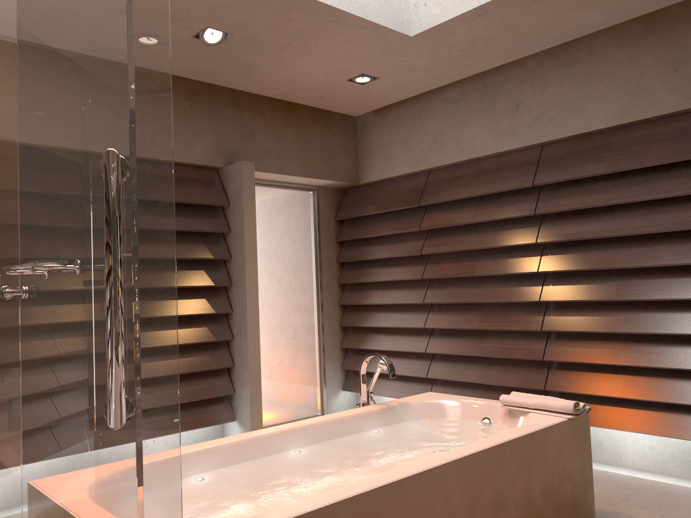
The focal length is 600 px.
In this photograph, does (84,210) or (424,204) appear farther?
(424,204)

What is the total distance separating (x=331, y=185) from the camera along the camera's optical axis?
17.2ft

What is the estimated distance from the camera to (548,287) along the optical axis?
3.88m

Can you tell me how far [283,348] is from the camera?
16.2ft

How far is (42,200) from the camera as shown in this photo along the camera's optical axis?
0.90 meters

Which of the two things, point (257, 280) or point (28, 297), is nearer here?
point (28, 297)

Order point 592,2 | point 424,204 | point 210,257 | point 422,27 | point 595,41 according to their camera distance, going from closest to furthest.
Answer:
point 592,2 → point 422,27 → point 595,41 → point 210,257 → point 424,204

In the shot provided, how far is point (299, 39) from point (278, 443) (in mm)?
2198

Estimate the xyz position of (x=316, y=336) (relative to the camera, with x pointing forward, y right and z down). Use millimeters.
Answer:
(5178, -248, 669)

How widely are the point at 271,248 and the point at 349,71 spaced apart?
1.65m

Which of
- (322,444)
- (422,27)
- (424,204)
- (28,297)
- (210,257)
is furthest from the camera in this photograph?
(424,204)

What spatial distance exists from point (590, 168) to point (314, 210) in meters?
2.39

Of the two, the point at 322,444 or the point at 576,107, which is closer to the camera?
the point at 322,444

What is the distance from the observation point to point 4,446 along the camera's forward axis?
861mm

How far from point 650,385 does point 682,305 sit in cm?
49

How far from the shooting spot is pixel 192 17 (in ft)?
10.1

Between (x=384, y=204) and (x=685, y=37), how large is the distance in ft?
7.83

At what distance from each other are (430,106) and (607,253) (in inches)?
71.2

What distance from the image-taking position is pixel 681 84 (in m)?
3.33

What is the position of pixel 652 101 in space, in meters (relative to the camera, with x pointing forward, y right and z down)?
(3.44, 1.76, -0.91)

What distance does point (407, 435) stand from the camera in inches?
105

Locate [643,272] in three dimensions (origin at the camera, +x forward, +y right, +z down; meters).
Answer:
(3.48, 1.73, 0.08)

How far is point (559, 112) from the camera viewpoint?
12.7 ft
